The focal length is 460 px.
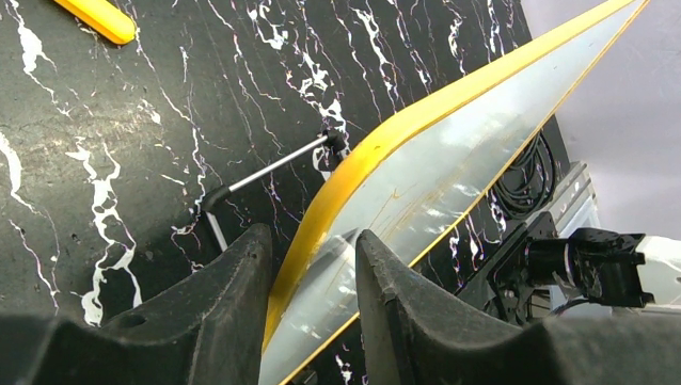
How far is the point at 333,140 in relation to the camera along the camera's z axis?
0.431m

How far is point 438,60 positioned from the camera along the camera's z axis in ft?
1.859

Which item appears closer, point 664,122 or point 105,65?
point 105,65

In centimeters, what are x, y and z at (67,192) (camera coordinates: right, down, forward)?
(-16.6, 0.0, 27.2)

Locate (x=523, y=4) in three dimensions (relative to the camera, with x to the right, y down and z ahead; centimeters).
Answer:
(30.6, -31.4, 77.1)

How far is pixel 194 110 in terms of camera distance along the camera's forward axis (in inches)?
13.25

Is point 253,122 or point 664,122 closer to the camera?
point 253,122

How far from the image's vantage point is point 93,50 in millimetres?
289

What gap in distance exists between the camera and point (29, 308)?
0.830ft

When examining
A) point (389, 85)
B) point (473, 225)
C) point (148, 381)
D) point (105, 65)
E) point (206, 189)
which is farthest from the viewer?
point (473, 225)

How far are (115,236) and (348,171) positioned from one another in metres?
0.235

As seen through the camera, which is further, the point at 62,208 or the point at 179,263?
the point at 179,263

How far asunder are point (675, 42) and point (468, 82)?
0.727 meters

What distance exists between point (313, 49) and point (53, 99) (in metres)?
0.229

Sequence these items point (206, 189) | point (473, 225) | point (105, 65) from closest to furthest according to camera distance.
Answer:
point (105, 65), point (206, 189), point (473, 225)

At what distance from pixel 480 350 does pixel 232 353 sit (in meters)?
0.053

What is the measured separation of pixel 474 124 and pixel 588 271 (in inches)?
18.52

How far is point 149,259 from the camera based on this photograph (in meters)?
0.304

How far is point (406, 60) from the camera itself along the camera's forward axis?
1.710 feet

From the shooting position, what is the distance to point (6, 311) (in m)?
0.246

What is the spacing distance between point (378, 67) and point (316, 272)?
0.376 metres

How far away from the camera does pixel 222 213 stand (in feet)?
1.127

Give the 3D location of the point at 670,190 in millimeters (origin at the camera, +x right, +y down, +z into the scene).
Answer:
(534, -4, 765)
